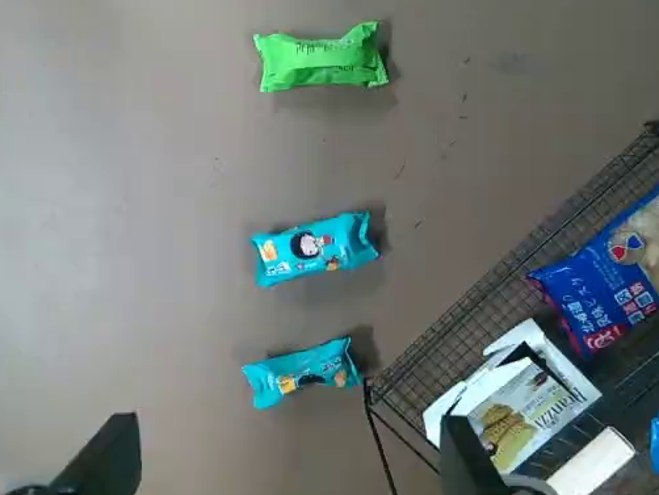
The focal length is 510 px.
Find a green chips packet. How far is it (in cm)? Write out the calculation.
Pixel: (322, 58)
Edge pixels: (262, 67), (383, 52)
Size in pixels = sqrt((383 - 262)**2 + (67 - 52)**2) = 122 px
True size ~ 12.0 cm
Depth = focal length * true size / size in pixels = 510 * 12.0 / 122 = 50.2 cm
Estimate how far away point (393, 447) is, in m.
0.575
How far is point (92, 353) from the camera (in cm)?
58.4
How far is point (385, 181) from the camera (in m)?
0.527
